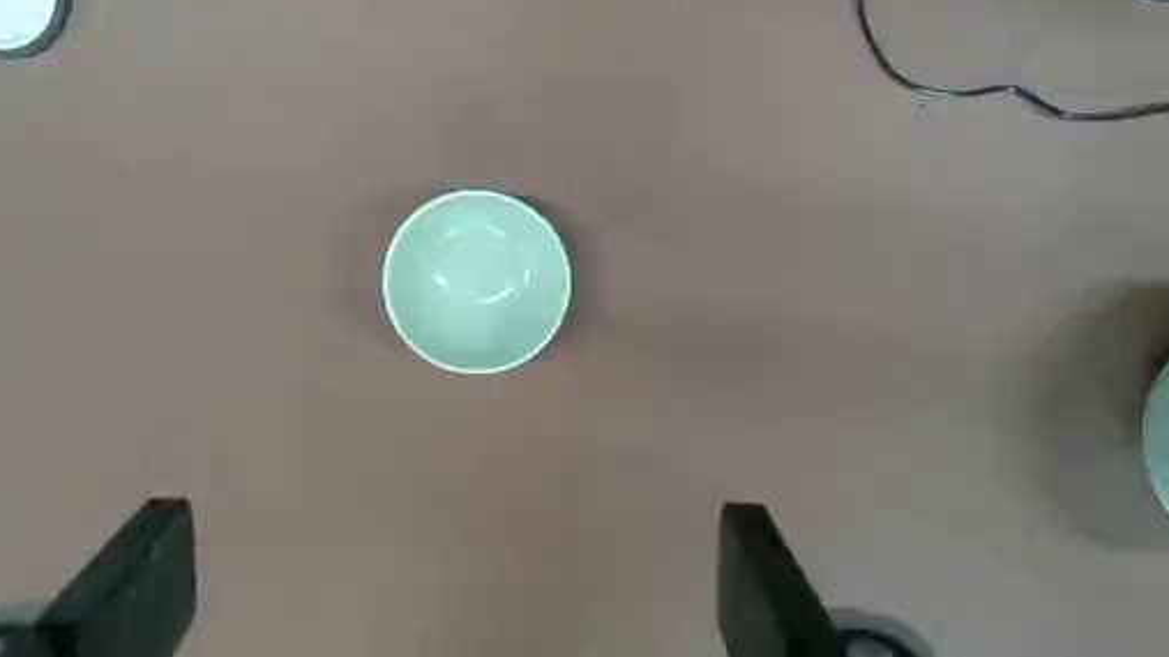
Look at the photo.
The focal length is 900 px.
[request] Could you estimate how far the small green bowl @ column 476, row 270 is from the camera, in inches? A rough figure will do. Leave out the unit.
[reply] 25
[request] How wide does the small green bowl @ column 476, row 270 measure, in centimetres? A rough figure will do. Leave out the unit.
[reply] 13
